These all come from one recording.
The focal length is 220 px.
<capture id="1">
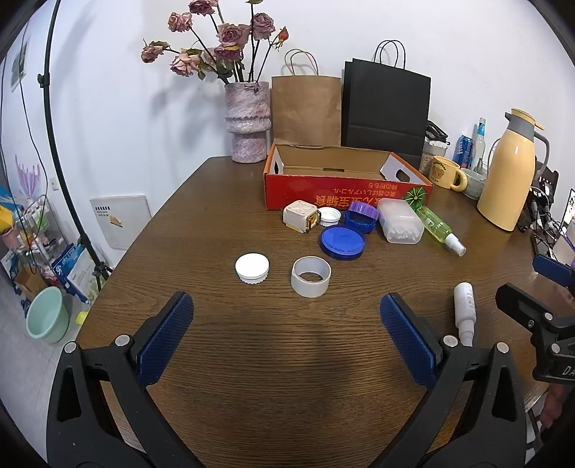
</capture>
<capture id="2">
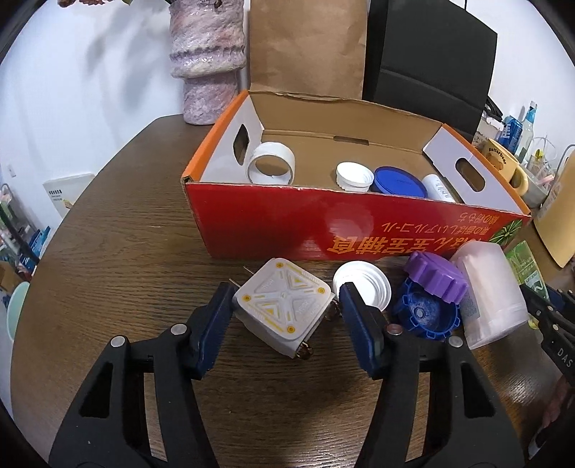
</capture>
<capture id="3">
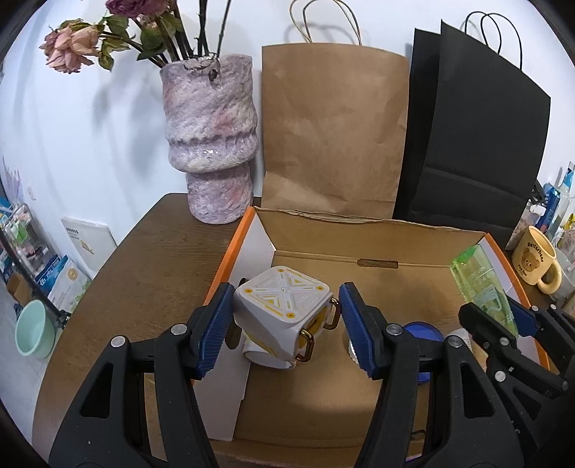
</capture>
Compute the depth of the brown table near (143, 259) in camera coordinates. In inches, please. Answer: approximately 10.4 inches
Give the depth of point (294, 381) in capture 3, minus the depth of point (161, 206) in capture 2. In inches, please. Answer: -1.5 inches
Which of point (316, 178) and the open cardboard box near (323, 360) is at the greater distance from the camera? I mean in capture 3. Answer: point (316, 178)
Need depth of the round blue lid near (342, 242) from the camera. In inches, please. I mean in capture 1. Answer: approximately 11.8 inches
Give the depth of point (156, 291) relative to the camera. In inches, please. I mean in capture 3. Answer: approximately 8.8 inches
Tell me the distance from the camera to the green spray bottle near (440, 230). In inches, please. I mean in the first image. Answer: approximately 12.3 inches
